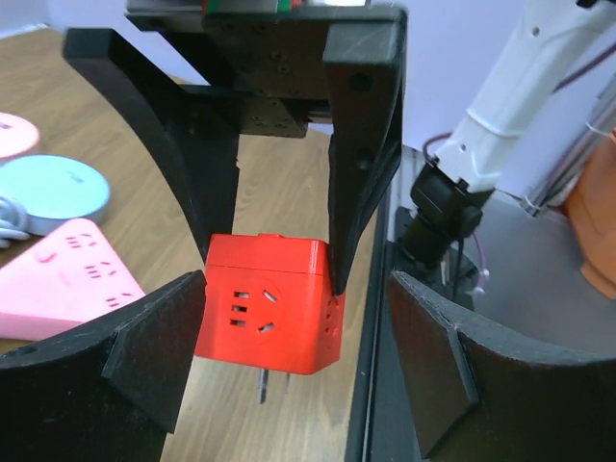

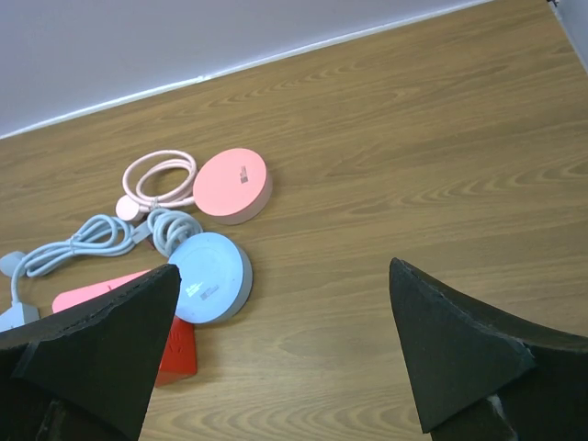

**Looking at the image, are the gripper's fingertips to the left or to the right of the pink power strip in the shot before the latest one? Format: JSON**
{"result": "right"}

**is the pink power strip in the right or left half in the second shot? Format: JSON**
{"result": "left"}

